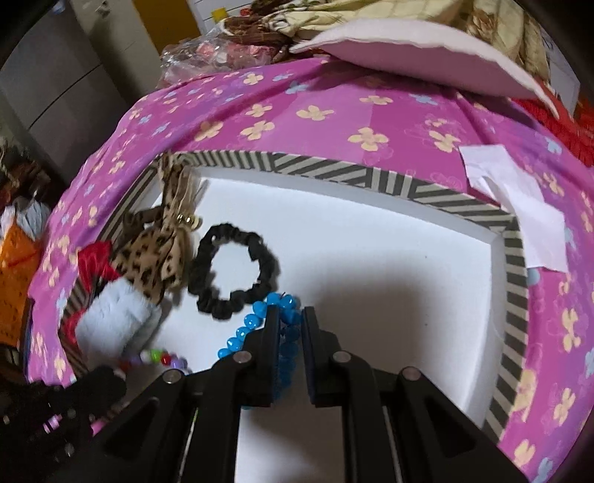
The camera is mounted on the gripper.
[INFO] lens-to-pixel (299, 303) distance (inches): 5.4
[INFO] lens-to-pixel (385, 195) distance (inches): 5.6
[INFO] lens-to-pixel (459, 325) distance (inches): 4.2
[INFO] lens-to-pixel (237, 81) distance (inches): 14.9
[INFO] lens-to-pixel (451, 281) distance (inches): 4.7
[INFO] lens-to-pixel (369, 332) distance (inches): 4.7
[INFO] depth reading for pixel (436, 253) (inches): 5.1
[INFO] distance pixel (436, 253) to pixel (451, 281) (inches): 0.9
